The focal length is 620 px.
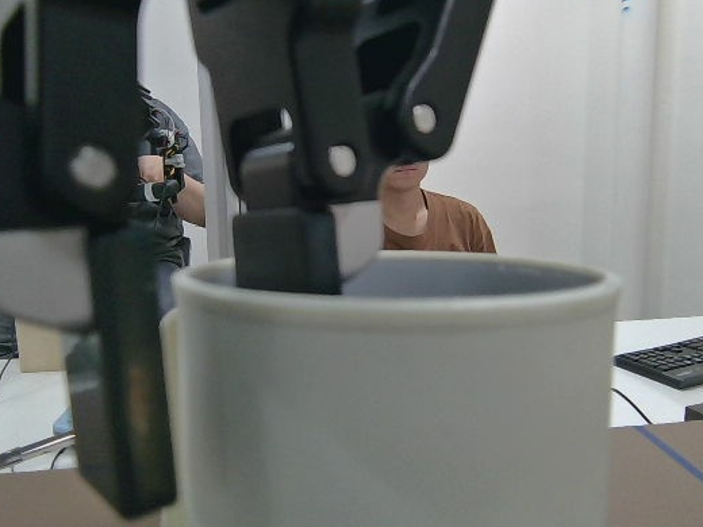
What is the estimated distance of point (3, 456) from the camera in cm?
77.7

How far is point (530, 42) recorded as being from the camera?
8.313ft

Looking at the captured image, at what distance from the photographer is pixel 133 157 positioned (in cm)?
9.2

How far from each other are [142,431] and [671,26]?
255.3 centimetres

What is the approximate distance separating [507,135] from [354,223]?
2602 mm

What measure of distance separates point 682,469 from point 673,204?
1.913 meters

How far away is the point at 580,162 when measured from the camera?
8.734ft

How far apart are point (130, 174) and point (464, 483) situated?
2.87 inches

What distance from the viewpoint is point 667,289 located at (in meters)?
2.315

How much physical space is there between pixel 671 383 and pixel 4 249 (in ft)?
3.699

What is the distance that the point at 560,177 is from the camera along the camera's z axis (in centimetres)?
265.8

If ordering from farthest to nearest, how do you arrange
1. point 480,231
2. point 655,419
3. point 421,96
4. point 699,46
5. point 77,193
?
point 699,46 > point 480,231 > point 655,419 > point 421,96 > point 77,193

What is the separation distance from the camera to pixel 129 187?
0.093 m

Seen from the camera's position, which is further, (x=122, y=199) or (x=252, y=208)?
(x=252, y=208)

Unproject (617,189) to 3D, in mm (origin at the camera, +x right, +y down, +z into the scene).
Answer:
(1021, -284, 2440)

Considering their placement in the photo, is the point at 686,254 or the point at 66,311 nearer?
the point at 66,311

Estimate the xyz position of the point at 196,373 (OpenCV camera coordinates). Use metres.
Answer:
(-0.029, 0.020, 0.116)

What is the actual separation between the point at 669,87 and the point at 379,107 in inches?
97.62

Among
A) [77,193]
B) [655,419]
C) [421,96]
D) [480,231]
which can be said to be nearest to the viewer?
[77,193]

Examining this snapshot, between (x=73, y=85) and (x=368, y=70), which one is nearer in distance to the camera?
(x=73, y=85)

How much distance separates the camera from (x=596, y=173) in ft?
8.536

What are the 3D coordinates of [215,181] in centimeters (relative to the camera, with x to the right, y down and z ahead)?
(-11.8, -7.1, 53.7)

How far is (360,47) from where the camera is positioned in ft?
0.449
